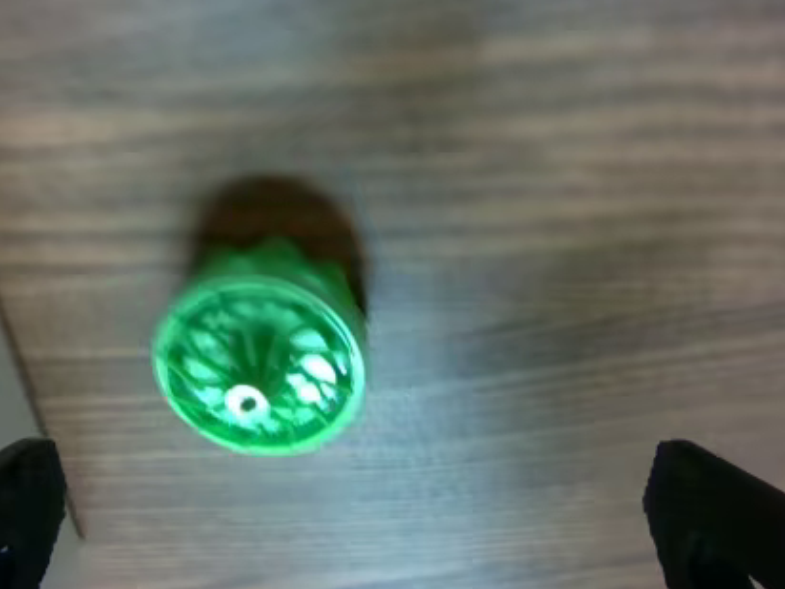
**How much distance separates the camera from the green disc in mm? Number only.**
143

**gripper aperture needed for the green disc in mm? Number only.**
49

